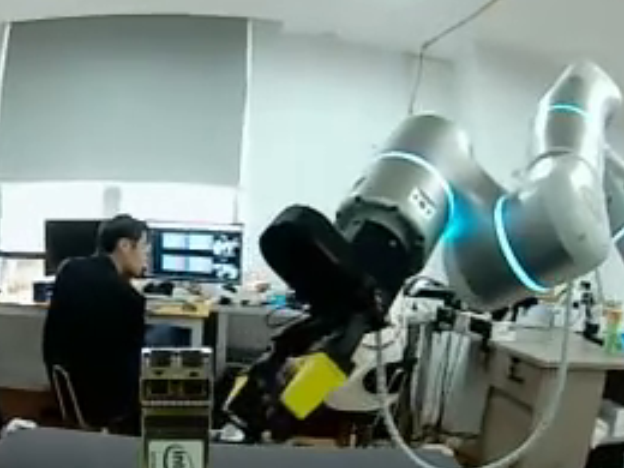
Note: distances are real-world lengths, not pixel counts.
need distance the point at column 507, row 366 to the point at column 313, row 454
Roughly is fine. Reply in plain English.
Between the point at column 507, row 366 and the point at column 313, row 454, the distance is 1.58 metres.
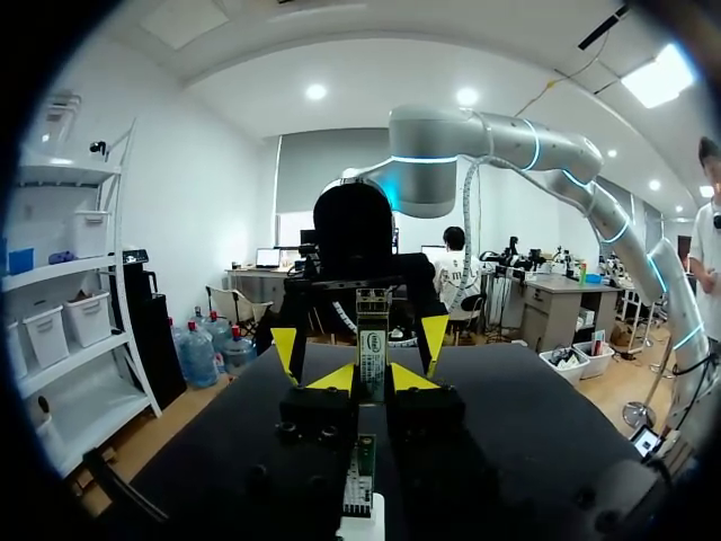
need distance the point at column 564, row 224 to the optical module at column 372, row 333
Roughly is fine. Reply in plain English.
Between the point at column 564, row 224 and the optical module at column 372, row 333, the distance is 3.64 metres.
